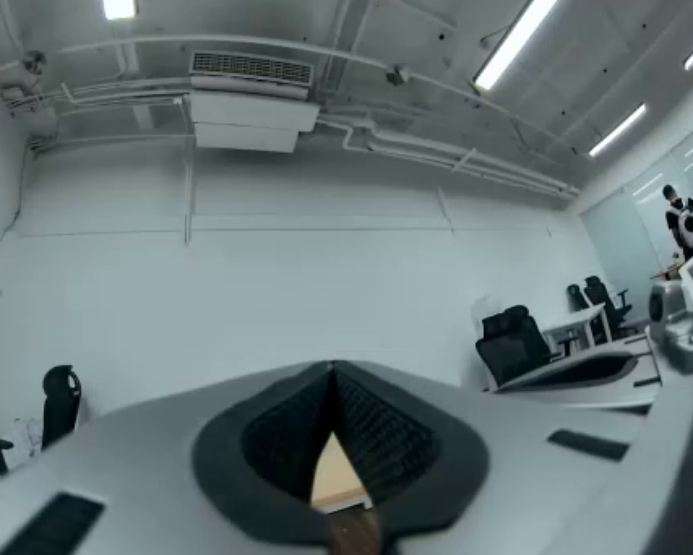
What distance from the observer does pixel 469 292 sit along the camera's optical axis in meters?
2.287

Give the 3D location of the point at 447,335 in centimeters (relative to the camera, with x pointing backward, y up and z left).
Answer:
(-204.0, -50.4, -85.9)

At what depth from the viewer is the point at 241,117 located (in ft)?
4.680

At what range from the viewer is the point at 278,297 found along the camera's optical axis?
1648 millimetres

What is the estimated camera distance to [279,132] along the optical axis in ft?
5.394

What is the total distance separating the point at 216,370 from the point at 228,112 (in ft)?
5.680

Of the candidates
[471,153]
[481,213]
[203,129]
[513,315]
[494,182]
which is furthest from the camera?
[494,182]

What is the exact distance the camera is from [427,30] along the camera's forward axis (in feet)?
4.867

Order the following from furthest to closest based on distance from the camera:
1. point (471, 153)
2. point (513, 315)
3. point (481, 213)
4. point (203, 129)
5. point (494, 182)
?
1. point (494, 182)
2. point (481, 213)
3. point (471, 153)
4. point (513, 315)
5. point (203, 129)

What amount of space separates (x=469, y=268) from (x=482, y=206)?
104.9 centimetres

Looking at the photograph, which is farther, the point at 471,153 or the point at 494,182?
the point at 494,182

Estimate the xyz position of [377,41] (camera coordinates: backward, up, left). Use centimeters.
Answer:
(-155.0, 202.9, -30.9)

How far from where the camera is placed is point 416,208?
7.871 feet

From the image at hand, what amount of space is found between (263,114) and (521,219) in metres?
3.638

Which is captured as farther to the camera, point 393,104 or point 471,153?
point 471,153

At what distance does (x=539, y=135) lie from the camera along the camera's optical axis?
3028 millimetres

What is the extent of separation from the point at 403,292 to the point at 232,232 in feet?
4.667

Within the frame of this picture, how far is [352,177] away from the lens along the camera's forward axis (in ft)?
7.363

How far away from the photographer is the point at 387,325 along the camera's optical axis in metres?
1.872

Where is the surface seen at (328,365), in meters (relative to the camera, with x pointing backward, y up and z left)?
(-0.109, -0.040, 0.008)

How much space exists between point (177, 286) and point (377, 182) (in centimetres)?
198.6

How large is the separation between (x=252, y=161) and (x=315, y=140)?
69.7 centimetres

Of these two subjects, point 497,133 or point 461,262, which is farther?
point 497,133
